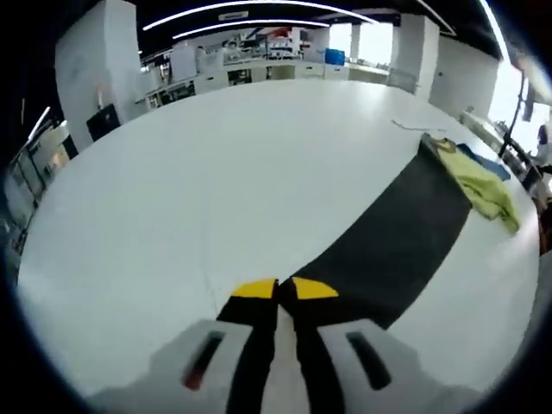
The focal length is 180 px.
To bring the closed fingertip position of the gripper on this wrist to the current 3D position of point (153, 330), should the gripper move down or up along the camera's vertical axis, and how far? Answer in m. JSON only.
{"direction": "down", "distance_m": 0.064}

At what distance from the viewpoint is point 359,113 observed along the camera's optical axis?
15.74 inches

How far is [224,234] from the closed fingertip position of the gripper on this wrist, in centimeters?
7.6

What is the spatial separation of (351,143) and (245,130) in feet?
0.651

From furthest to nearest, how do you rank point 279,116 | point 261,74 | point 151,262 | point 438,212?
1. point 261,74
2. point 279,116
3. point 438,212
4. point 151,262

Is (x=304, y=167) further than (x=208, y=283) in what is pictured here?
Yes

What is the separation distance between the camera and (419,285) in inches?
4.77

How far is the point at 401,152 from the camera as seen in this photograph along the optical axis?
0.901 feet

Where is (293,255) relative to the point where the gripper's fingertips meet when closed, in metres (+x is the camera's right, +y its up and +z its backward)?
(0.012, 0.004, -0.032)

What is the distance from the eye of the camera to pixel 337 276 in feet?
0.451

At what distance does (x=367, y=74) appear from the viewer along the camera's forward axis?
2.150 metres

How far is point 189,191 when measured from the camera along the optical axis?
0.218m

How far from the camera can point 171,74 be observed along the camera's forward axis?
1382 millimetres

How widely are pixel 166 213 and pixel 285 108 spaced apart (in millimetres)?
365

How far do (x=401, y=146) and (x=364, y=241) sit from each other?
9.86 inches

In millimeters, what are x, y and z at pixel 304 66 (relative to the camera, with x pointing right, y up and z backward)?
(254, 1650, -1754)

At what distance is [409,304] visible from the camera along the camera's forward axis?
11.2cm

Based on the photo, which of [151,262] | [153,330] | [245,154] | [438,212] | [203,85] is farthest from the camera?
[203,85]

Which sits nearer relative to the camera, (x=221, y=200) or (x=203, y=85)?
(x=221, y=200)

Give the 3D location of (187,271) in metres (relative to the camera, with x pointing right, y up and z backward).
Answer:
(-0.089, -0.064, -0.145)

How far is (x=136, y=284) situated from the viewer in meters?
0.128

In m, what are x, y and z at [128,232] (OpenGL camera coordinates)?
(-0.202, -0.039, -0.172)

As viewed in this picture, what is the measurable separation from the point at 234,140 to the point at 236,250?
0.217m

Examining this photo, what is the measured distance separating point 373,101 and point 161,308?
0.732 metres

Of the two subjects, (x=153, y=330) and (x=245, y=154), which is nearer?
(x=153, y=330)

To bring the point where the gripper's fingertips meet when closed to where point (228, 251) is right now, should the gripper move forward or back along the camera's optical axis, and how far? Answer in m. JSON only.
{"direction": "forward", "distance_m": 0.036}

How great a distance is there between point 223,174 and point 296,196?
0.345 ft
